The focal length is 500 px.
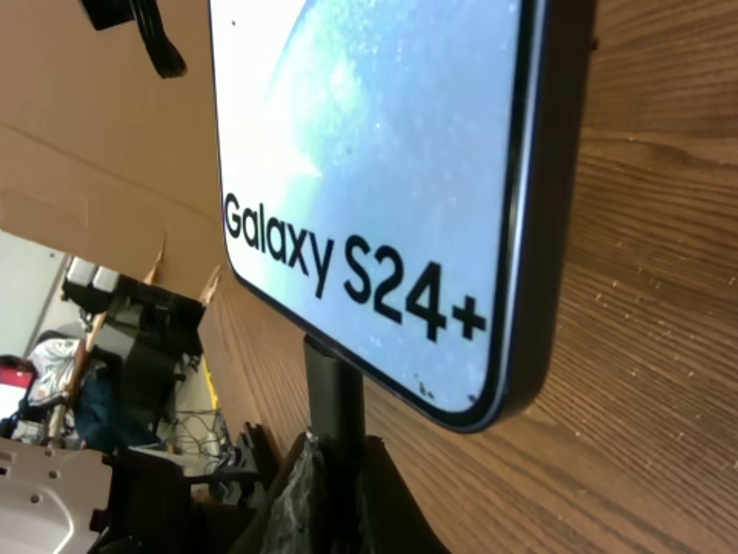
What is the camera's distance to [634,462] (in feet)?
0.75

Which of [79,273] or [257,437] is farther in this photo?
[79,273]

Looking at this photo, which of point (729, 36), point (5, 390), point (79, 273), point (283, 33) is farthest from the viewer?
point (5, 390)

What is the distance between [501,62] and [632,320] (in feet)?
0.78

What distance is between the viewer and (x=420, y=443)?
13.35 inches

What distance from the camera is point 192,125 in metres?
0.82

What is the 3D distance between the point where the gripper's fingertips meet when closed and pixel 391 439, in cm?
28.3

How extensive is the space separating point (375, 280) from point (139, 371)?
381.2 cm

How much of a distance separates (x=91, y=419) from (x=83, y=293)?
7.386 ft

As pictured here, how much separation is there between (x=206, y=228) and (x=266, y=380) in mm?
408

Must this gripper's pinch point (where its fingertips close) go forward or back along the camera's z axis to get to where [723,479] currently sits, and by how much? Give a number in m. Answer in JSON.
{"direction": "forward", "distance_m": 0.105}

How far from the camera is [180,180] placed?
0.84 metres

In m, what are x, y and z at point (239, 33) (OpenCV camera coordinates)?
(-0.022, -0.042, 0.084)

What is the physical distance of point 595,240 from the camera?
285 mm

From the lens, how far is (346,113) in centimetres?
6.6

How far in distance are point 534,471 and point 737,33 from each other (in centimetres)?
25.1

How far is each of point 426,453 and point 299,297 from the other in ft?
0.91

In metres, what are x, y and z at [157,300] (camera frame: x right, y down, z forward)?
(-1.470, 0.165, 3.414)

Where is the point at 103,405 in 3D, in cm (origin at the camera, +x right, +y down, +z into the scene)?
(-176.4, 85.4, 324.6)

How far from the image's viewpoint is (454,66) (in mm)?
52

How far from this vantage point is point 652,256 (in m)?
0.26

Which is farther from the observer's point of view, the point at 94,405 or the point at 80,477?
the point at 94,405

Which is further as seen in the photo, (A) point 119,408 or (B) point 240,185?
(A) point 119,408

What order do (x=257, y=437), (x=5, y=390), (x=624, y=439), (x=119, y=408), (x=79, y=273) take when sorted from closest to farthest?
(x=624, y=439), (x=257, y=437), (x=79, y=273), (x=5, y=390), (x=119, y=408)

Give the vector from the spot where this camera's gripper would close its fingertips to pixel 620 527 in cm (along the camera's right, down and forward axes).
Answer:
(11.5, 7.6, 12.8)

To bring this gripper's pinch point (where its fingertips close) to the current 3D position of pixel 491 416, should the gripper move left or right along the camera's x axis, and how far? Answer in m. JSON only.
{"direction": "right", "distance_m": 0.017}

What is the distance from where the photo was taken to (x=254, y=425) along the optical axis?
544 millimetres
